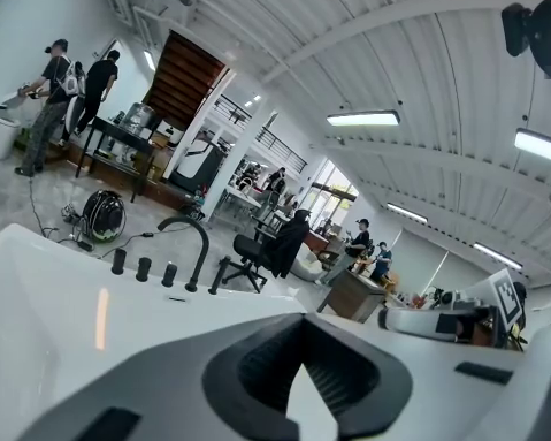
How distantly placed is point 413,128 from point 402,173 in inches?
56.52

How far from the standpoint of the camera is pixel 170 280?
617 mm

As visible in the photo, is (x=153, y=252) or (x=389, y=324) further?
(x=153, y=252)

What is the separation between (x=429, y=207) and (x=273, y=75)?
411.2 cm

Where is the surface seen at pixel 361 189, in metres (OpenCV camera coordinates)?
(2.313, -0.870, 4.332)

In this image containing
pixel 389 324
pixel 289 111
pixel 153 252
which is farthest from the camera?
pixel 289 111

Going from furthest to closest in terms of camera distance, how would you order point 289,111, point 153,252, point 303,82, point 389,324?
1. point 289,111
2. point 303,82
3. point 153,252
4. point 389,324

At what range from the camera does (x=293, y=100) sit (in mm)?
2993

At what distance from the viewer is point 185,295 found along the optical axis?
64.0 cm

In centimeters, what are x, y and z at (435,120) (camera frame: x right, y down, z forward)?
(180.4, -121.7, 138.0)

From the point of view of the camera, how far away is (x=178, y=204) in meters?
2.850

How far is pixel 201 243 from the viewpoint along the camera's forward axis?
2343 millimetres

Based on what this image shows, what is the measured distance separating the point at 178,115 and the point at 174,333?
181.77 inches

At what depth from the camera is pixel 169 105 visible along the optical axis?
3421 mm

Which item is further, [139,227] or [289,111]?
[289,111]

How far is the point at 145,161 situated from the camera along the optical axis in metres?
2.383

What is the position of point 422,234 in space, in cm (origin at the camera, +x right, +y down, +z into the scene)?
(373.3, 31.9, 351.5)

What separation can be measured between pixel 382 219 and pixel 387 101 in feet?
10.405

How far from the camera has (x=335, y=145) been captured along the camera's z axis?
343.3 cm

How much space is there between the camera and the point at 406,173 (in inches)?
111.17

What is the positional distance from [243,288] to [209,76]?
377.7 cm

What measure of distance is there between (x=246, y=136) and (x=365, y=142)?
84.46 inches

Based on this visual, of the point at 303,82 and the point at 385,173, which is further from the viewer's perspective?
the point at 385,173
